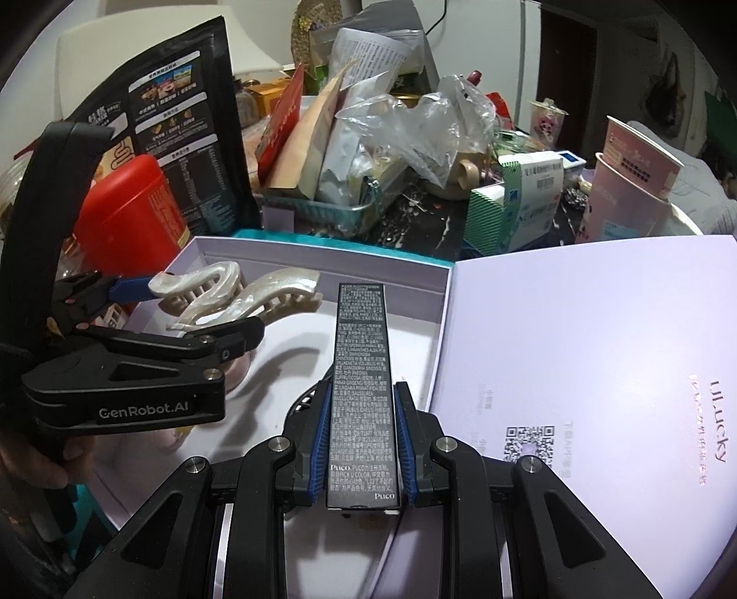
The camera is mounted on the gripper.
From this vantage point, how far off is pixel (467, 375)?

11.5 centimeters

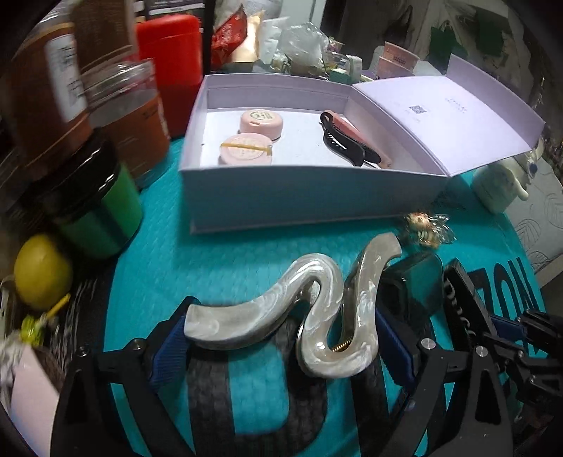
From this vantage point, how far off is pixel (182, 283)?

12.8 centimeters

